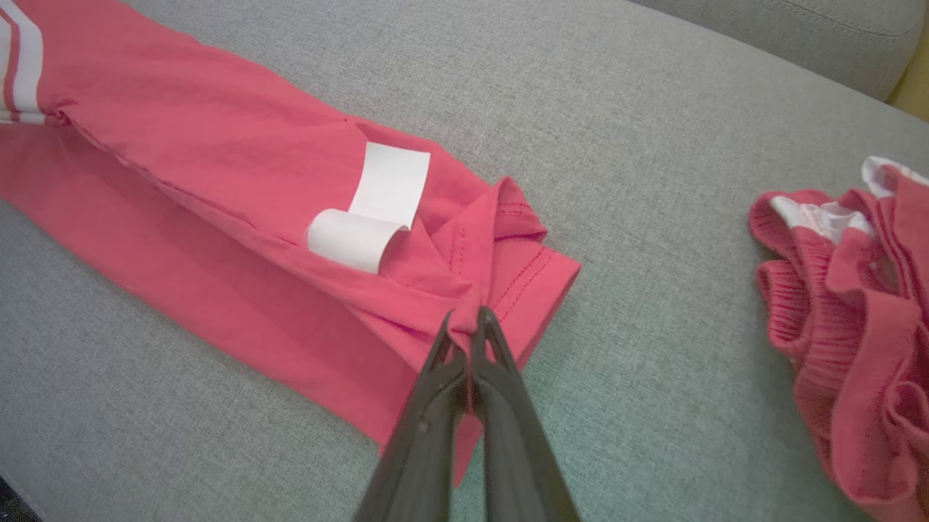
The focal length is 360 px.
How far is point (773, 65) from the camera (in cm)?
24.4
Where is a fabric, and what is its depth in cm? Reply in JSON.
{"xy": [479, 254], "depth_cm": 13.5}
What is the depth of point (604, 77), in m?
0.217
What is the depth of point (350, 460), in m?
0.147
